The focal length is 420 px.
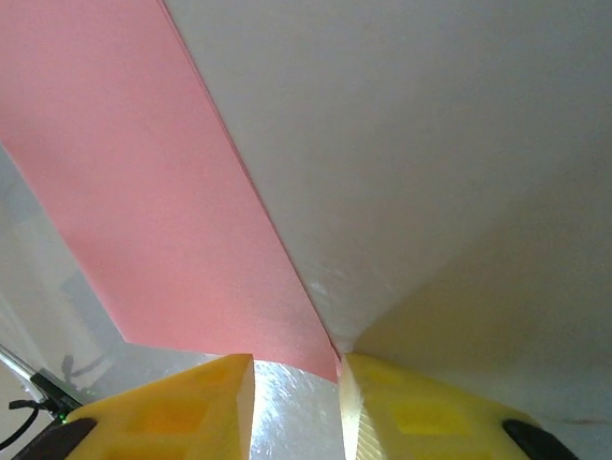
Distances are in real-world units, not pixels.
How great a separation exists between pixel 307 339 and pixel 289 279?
18mm

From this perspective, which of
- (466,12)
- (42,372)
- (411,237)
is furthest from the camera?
(42,372)

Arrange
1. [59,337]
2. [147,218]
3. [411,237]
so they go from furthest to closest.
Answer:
[59,337], [147,218], [411,237]

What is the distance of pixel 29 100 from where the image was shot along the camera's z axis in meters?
0.105

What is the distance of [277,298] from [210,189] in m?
0.028

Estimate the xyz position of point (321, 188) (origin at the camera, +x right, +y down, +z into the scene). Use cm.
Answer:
(0.2, -0.7, 6.8)

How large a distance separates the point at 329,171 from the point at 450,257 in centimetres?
2.2

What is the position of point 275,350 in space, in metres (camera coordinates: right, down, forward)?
(-0.008, 0.030, 0.107)

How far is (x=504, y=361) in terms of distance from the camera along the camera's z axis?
67 mm

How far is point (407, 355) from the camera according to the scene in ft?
0.261

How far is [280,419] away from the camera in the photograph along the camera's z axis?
0.434 ft

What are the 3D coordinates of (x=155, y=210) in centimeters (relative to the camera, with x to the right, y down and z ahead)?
(-3.7, -0.5, 10.1)

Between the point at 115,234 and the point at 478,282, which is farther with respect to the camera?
the point at 115,234

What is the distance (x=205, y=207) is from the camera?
0.089m

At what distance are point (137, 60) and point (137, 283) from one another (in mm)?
81

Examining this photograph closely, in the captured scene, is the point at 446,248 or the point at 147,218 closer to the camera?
the point at 446,248

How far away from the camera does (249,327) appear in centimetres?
10.8

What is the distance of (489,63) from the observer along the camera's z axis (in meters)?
0.045

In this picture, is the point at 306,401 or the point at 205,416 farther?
the point at 306,401

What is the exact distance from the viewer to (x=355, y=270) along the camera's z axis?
74 millimetres

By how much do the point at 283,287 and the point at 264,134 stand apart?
35mm

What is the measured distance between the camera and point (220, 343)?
125 mm

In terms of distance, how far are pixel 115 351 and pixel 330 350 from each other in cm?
15.1
